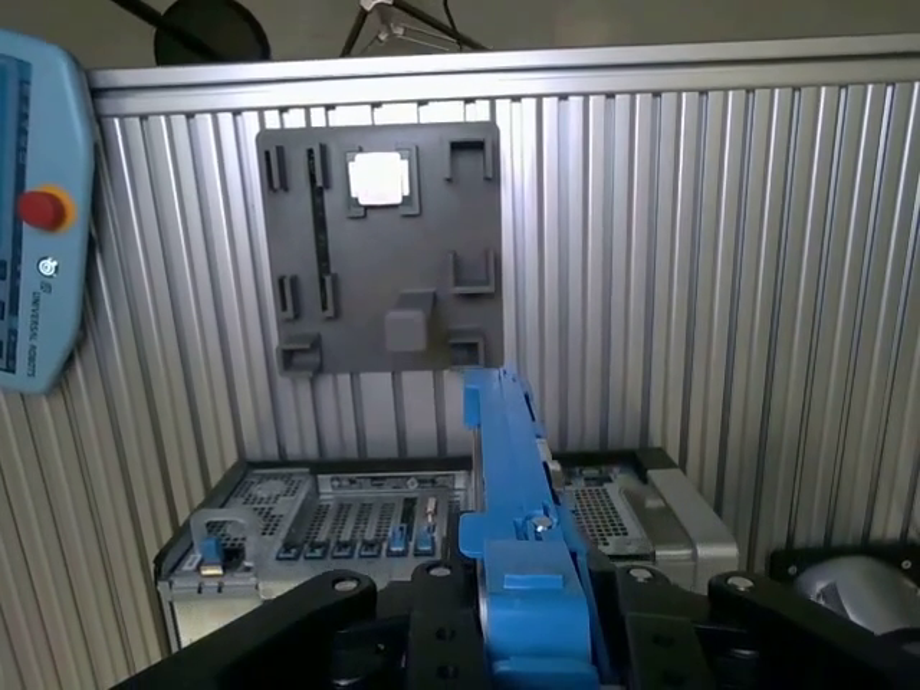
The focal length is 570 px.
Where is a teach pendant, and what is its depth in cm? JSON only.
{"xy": [36, 216], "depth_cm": 43.8}
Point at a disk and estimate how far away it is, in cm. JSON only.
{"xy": [512, 462], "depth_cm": 17.2}
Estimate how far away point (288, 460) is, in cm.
54.8
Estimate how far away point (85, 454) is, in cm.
54.0
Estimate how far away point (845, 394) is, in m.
0.549
